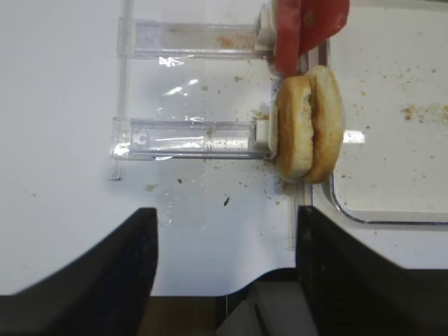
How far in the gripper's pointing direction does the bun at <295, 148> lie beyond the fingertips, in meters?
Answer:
Approximately 0.128 meters.
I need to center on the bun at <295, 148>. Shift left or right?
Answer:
Right.
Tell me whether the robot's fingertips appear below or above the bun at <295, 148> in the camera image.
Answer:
Below.
